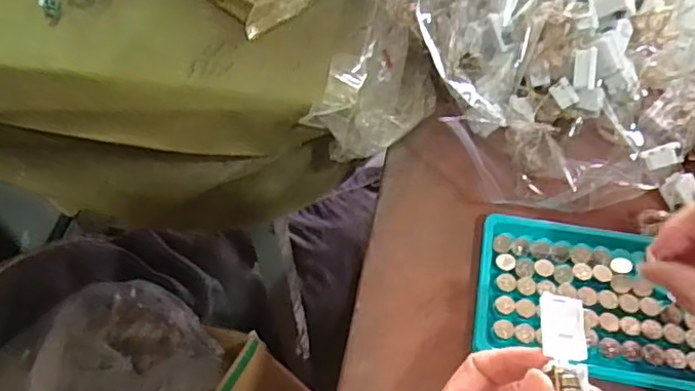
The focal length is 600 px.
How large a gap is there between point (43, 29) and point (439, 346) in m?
0.376

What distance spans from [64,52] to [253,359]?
0.315 metres

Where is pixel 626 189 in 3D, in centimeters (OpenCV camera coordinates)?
(18.4, -0.3, 39.7)

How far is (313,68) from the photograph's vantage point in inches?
17.17

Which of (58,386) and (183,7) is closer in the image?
(183,7)

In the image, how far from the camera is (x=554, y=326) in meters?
0.260

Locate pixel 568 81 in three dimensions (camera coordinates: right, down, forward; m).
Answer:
(0.148, -0.075, 0.410)

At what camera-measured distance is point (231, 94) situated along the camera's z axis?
1.380 ft

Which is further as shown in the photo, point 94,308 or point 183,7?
point 94,308

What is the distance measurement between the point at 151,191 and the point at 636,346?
15.91 inches

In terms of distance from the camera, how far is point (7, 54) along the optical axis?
1.454 ft

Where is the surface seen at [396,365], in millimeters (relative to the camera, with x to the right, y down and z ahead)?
(28, 98, 339)

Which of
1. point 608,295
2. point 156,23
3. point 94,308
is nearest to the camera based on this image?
point 608,295

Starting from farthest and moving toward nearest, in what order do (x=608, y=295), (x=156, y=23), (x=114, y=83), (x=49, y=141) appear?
(x=49, y=141) → (x=156, y=23) → (x=114, y=83) → (x=608, y=295)

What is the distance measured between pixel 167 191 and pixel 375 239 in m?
0.227

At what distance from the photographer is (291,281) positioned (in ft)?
2.241

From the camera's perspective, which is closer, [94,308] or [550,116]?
[550,116]

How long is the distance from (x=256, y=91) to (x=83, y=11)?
0.561 feet

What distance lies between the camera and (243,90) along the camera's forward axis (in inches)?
16.63

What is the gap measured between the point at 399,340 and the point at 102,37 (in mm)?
314

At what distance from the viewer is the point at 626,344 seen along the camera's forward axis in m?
0.325

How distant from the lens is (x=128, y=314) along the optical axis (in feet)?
2.220

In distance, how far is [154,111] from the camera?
1.389 feet
